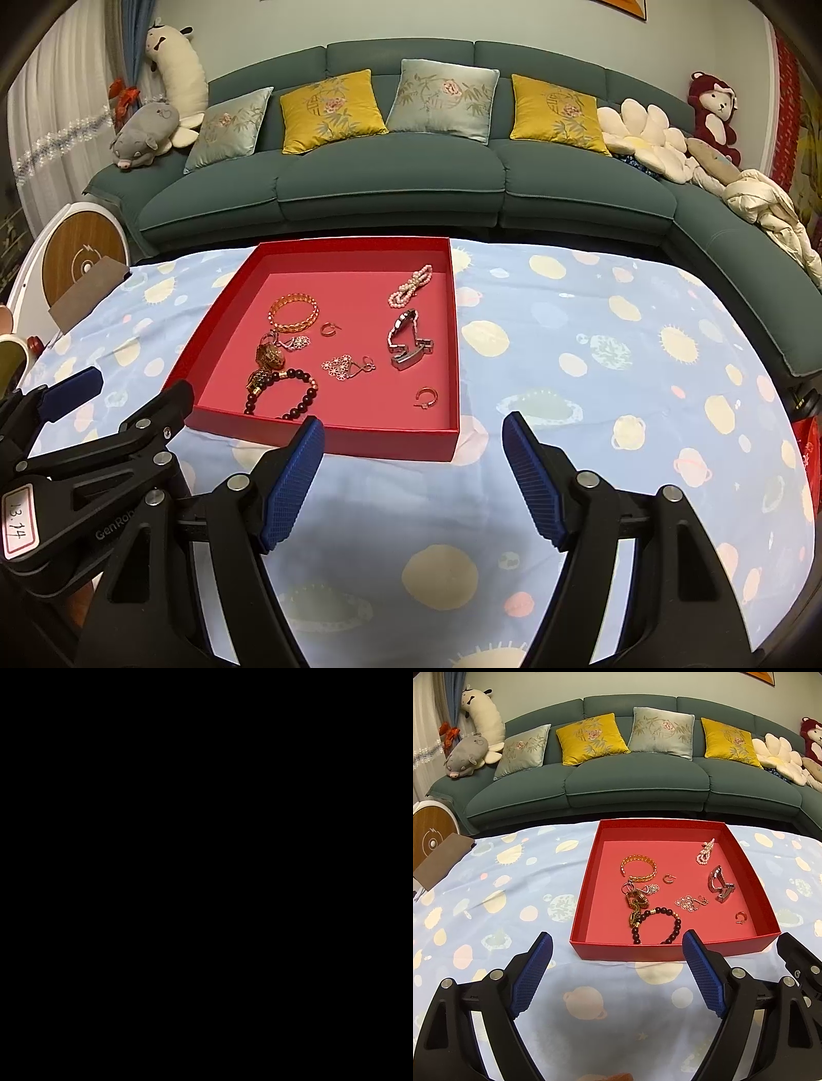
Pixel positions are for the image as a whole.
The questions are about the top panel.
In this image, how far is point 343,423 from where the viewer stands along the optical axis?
0.787 ft

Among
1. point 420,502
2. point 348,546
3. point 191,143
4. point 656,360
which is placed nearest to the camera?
point 348,546

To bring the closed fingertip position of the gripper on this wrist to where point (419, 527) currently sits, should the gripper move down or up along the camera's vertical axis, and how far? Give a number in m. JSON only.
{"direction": "down", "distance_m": 0.092}

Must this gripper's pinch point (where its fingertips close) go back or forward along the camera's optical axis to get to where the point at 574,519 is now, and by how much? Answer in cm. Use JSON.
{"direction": "back", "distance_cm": 7.0}

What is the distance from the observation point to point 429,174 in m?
0.831

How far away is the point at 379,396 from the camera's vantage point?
0.258 metres

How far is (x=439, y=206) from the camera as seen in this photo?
0.877 m

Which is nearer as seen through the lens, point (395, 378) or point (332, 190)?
point (395, 378)

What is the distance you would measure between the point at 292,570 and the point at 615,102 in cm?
193.9

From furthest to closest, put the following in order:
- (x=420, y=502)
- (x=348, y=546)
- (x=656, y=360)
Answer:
1. (x=656, y=360)
2. (x=420, y=502)
3. (x=348, y=546)

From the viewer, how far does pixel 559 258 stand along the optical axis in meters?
0.405

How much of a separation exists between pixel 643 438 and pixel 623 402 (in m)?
0.041

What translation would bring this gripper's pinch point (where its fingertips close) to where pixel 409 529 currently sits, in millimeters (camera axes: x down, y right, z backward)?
(92, -3, -51)

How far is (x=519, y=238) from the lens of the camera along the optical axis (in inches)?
40.78

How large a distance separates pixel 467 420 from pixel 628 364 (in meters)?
0.185

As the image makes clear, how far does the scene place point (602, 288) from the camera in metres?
0.358

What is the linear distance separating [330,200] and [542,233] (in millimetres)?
721

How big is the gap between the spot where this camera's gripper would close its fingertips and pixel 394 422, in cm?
11.7

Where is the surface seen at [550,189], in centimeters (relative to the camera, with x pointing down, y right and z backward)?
(-42.9, 41.3, -81.1)

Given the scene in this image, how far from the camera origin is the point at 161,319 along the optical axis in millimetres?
342

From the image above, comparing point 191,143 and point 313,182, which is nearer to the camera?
point 313,182

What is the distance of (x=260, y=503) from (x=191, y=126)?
1818 millimetres

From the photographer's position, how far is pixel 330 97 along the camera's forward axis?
0.995 metres

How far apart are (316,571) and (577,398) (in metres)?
0.247

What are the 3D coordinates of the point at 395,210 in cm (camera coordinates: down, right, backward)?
(-36.6, -5.0, -89.6)

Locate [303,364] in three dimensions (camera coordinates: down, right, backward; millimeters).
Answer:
(29, -101, -284)

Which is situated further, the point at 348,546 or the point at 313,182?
the point at 313,182
